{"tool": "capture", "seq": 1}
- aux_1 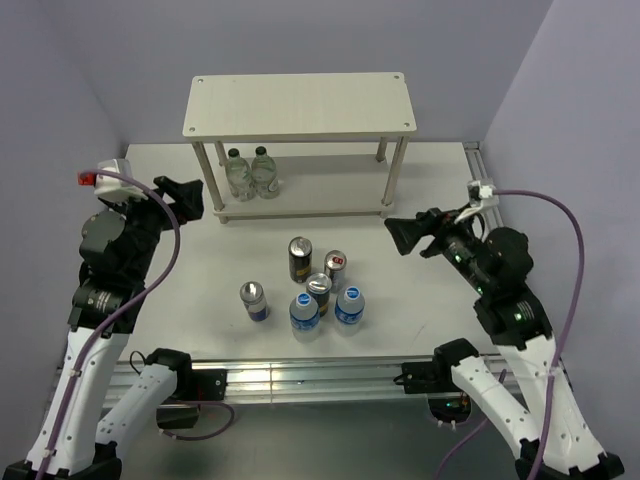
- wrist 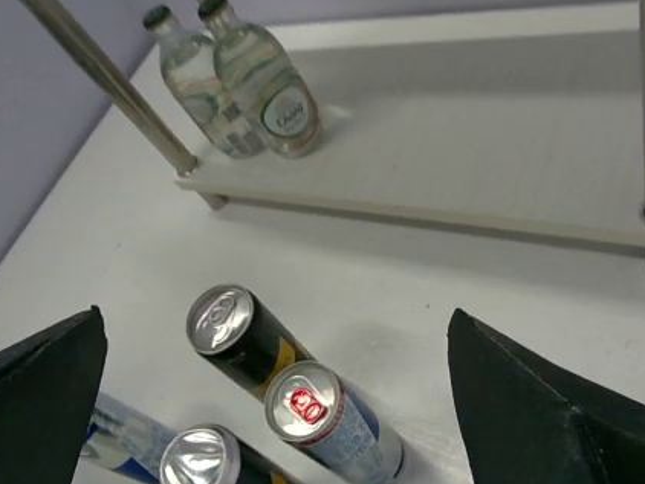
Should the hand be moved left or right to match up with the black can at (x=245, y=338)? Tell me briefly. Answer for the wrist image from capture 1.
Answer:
Left, as far as I can tell.
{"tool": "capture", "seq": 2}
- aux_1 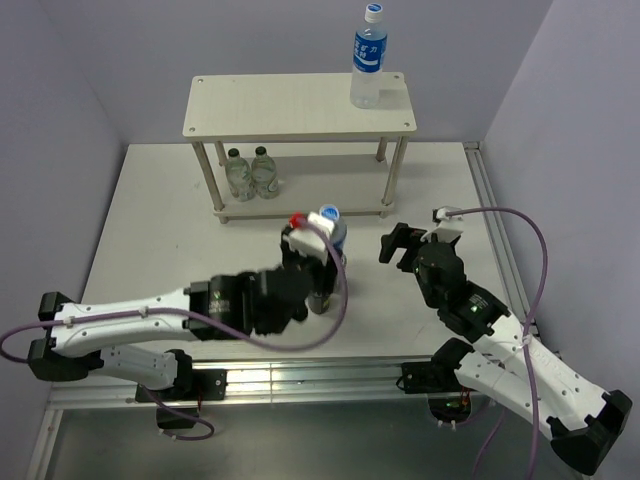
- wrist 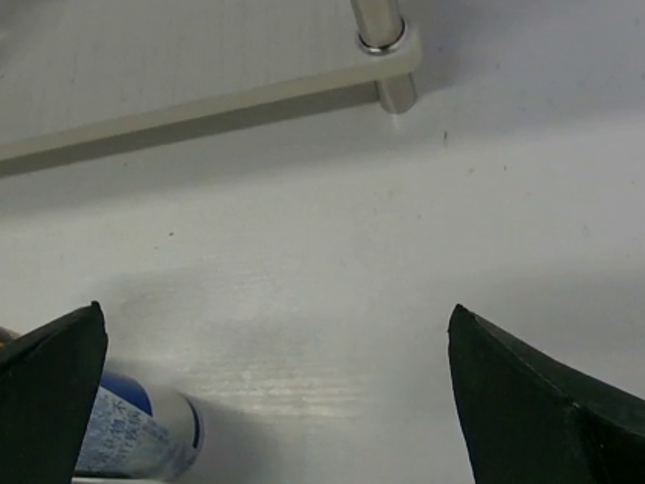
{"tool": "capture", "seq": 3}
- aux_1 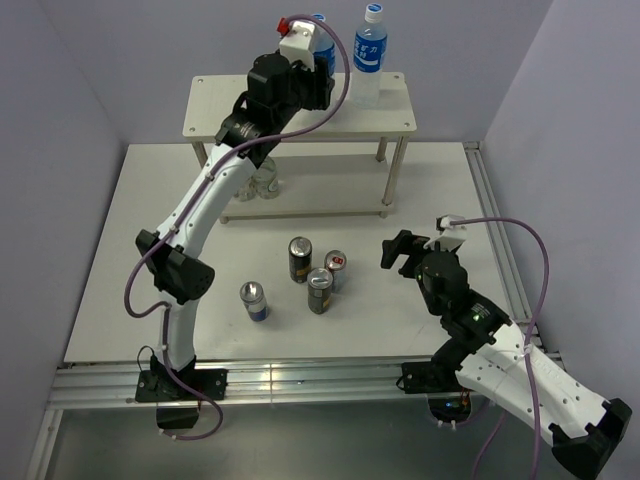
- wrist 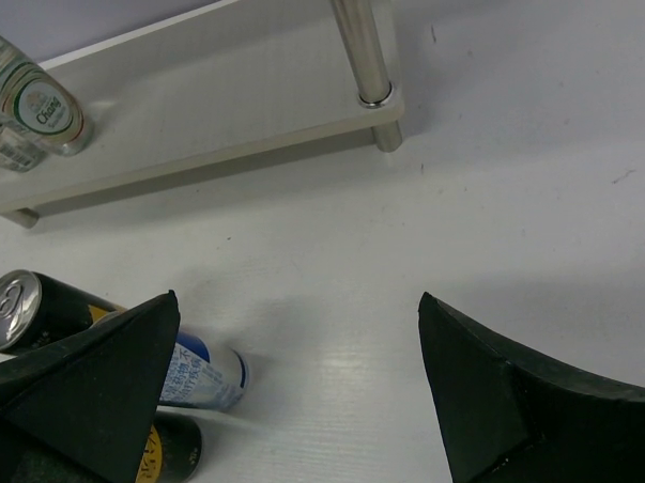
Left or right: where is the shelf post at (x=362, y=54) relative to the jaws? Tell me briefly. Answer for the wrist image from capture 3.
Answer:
Right, that's it.
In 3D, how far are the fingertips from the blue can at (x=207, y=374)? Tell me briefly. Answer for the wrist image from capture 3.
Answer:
Close to 0.174 metres.
